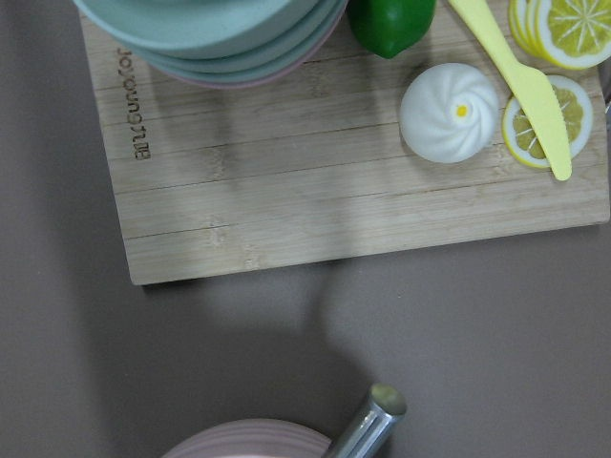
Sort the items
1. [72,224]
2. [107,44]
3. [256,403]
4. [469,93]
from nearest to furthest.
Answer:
[469,93] < [107,44] < [72,224] < [256,403]

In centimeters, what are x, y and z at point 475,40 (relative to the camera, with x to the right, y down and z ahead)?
(11.0, -12.1, 28.6)

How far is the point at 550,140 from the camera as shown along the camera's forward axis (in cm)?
28.9

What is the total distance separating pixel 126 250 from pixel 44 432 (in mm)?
164

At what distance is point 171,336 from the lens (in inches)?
12.80

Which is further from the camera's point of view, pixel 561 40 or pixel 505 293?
pixel 505 293

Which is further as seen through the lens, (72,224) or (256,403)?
(256,403)

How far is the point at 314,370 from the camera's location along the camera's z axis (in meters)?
0.331

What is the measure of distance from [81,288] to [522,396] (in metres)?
0.337

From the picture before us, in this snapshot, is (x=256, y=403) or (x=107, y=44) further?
(x=256, y=403)

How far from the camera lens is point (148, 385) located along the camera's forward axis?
331mm

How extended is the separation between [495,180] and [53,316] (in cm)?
32.8

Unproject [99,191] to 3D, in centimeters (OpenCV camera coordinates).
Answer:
(-14.4, -2.5, 30.7)

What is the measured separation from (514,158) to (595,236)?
0.285 ft

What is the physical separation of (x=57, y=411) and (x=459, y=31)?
1.295 feet

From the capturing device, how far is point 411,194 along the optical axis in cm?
30.0

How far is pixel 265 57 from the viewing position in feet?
0.650

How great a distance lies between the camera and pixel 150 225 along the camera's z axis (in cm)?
30.1

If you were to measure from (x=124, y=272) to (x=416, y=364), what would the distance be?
0.738 feet

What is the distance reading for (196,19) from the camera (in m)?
0.227

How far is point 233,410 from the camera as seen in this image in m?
0.335

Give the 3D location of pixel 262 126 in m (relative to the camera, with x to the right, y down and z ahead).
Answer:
(-0.030, -0.067, 0.292)

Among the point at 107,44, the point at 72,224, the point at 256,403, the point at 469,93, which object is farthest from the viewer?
the point at 256,403
